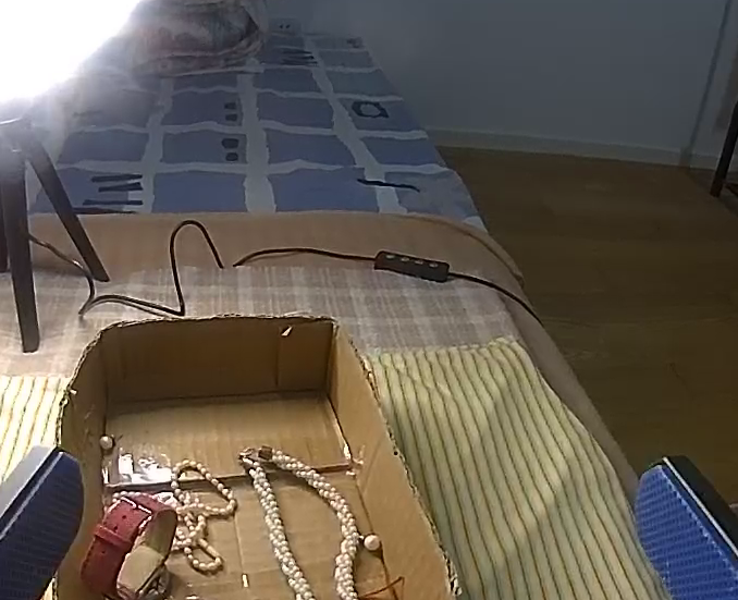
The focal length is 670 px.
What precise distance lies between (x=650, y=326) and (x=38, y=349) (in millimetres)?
1108

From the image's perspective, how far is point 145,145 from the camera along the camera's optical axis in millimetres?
886

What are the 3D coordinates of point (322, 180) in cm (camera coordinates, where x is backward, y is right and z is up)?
(-83.4, -5.8, 15.0)

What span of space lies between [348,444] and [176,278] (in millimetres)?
228

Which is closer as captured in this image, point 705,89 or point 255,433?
point 255,433

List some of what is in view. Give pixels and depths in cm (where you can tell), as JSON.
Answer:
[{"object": "cardboard box", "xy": [407, 505], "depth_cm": 33.6}, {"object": "short pearl strand", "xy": [203, 523]}, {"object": "red-strapped watch", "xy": [128, 545], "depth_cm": 28.9}, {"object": "long pearl necklace", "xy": [343, 566]}]

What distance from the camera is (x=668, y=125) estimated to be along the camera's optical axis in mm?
1986

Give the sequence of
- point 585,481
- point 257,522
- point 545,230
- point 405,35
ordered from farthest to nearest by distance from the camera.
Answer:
point 405,35 → point 545,230 → point 585,481 → point 257,522

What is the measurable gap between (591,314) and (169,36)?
3.147 feet

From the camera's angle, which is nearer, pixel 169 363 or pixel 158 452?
pixel 158 452

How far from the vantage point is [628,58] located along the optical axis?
6.044 ft

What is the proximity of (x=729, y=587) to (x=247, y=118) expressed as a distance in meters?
1.020

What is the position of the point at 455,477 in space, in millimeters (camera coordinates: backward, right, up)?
(-418, 55, -114)

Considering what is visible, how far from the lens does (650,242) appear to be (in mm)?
1539

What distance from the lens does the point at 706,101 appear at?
194.5 cm

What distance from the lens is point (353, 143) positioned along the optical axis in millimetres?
967

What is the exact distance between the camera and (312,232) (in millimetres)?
685

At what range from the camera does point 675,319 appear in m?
1.265
